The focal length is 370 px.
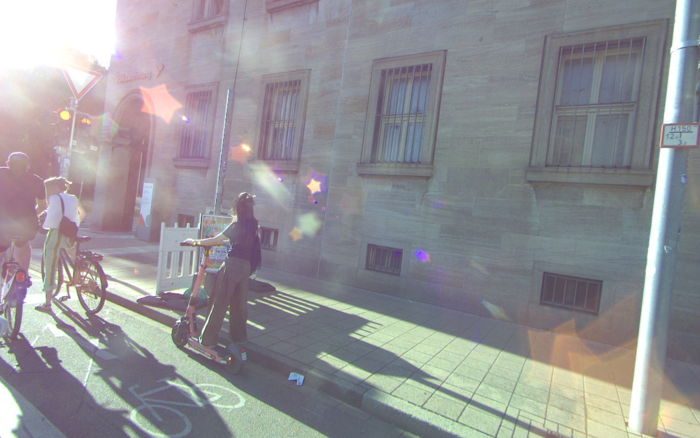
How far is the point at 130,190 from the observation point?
1455 cm

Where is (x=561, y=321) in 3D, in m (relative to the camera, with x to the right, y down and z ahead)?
(3.40, 1.58, 5.83)

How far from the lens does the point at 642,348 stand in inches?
207

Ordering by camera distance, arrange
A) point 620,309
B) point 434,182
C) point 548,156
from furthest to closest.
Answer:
point 434,182 > point 548,156 > point 620,309

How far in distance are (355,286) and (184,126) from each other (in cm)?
756

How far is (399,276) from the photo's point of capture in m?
7.43

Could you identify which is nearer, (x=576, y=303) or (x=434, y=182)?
(x=576, y=303)

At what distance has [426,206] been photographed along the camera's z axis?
23.5ft

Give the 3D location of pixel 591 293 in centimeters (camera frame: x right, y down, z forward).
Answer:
(385, 115, 579)

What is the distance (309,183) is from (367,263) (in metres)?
2.38

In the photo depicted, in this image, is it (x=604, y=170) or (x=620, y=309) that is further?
(x=604, y=170)

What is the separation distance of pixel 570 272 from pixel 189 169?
10.2 metres

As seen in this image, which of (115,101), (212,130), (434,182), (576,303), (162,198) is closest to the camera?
(576,303)

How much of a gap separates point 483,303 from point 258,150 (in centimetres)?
649

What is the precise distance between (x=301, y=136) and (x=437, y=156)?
11.4 ft

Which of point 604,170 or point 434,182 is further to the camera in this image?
point 434,182

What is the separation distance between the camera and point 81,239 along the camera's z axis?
478 cm

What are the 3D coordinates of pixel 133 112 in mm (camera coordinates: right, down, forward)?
(-8088, -3814, 13797)

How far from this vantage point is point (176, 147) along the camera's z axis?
1152 centimetres

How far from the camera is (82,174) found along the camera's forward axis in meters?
37.3

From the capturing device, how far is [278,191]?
920 centimetres

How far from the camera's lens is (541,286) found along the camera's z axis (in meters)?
6.02

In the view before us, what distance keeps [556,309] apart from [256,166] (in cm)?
731
